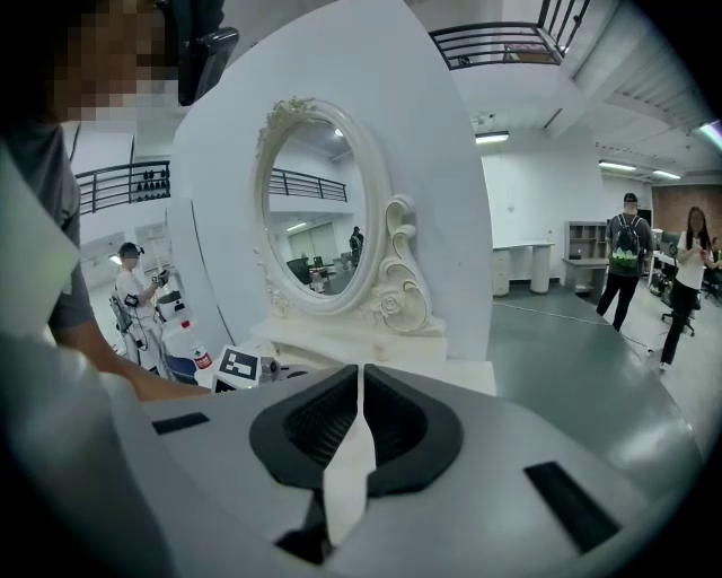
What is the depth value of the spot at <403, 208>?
320 mm

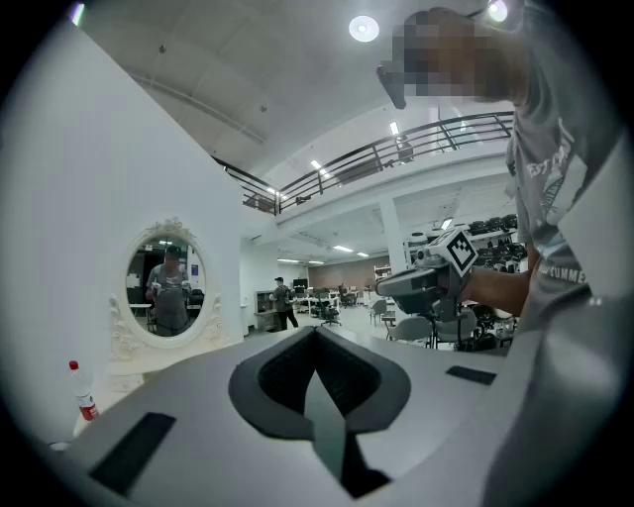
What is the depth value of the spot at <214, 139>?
3490 mm

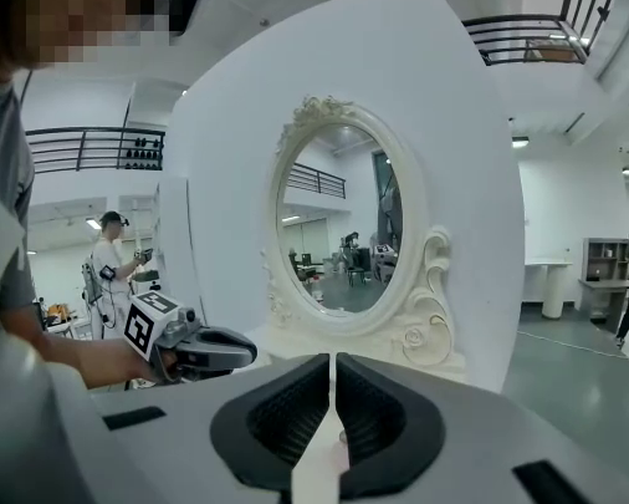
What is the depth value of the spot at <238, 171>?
856 mm

